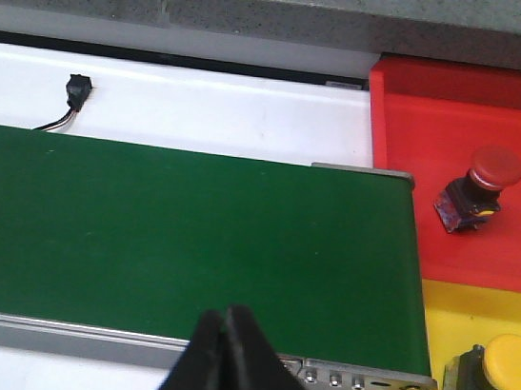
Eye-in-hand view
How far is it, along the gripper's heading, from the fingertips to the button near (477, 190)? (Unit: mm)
About 244 mm, forward only.
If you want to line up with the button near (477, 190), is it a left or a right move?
From what I can see, right.
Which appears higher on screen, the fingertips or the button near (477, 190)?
The button near (477, 190) is higher in the image.
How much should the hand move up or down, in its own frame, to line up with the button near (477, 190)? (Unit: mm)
You'd move 36 mm down.
